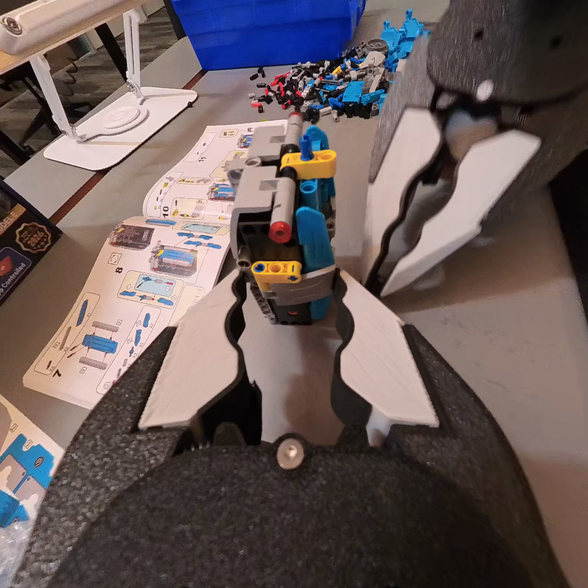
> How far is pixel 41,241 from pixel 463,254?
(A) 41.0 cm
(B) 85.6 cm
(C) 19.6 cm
(A)
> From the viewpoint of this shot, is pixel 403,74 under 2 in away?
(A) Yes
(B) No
(B)
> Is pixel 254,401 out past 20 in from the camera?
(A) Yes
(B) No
(B)
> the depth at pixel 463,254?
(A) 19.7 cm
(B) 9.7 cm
(A)
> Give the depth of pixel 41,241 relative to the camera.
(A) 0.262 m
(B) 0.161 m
(A)
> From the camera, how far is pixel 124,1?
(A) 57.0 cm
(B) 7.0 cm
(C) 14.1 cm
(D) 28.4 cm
(D)
